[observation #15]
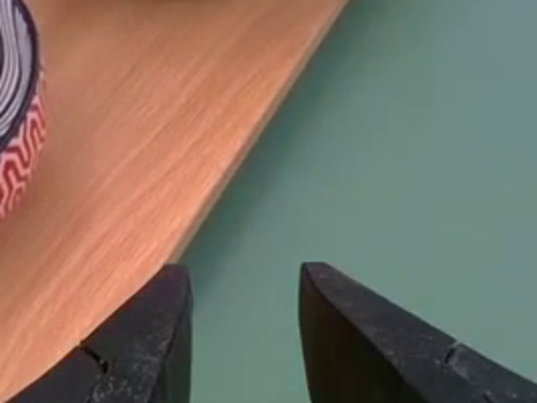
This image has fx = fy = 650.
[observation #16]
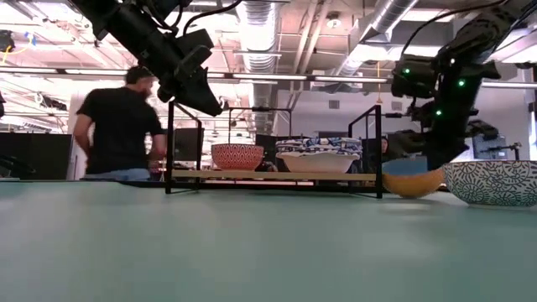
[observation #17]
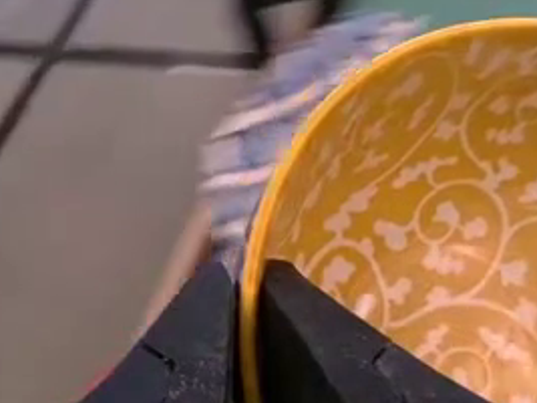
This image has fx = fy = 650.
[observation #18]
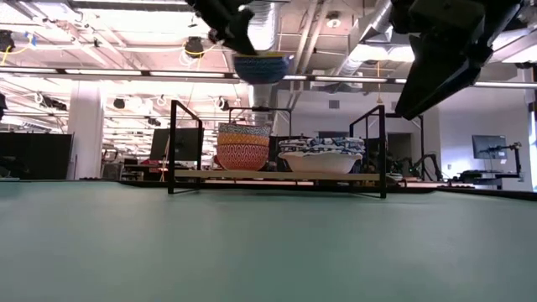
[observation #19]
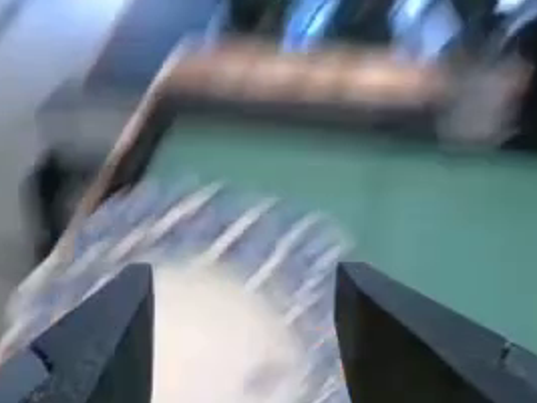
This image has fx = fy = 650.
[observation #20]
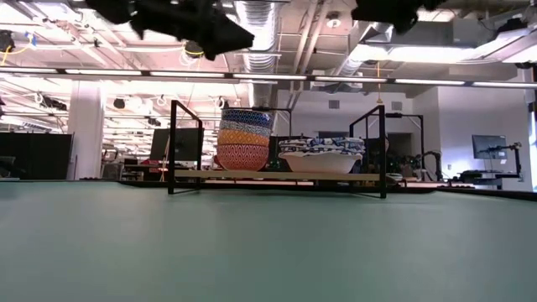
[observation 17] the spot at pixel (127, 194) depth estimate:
1754 millimeters
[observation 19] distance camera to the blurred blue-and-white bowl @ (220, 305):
368 millimeters
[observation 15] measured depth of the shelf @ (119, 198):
238 millimeters
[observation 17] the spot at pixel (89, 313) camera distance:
1588 millimeters
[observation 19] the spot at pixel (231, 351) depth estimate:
346 millimeters
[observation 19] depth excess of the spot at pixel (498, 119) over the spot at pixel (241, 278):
248 millimeters
